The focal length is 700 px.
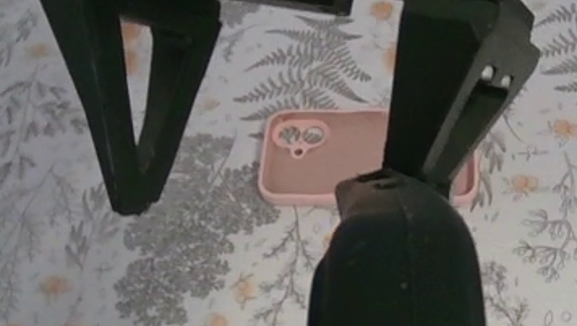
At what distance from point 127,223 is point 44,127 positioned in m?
0.117

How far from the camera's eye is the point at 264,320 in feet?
1.468

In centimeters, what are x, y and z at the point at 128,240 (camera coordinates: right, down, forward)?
(-10.7, 5.5, 49.8)

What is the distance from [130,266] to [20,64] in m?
0.222

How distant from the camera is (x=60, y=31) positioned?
20.8 centimetres

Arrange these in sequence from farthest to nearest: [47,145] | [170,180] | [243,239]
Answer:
[47,145], [170,180], [243,239]

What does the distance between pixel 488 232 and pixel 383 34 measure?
0.639ft

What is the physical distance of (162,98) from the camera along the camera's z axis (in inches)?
9.43

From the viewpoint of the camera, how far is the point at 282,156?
1.689ft

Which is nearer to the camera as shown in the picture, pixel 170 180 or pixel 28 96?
pixel 170 180

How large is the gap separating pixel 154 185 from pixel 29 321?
28.7cm

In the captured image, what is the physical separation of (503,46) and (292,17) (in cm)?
44.4

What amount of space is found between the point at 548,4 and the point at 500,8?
1.495 feet

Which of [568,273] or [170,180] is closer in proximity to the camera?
[568,273]

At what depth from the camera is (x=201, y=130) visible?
1.778ft

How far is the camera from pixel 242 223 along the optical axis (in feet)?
1.611

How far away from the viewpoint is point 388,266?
0.227ft

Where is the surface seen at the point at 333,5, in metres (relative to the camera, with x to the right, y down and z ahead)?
(0.014, -0.047, 0.217)

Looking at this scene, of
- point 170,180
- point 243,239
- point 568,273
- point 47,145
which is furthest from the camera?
point 47,145

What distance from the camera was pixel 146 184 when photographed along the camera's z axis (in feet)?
0.764

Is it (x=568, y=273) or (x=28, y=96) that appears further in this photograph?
(x=28, y=96)

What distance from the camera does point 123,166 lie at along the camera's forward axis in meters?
0.223

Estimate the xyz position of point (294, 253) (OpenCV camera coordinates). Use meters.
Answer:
(0.005, 0.061, 0.471)
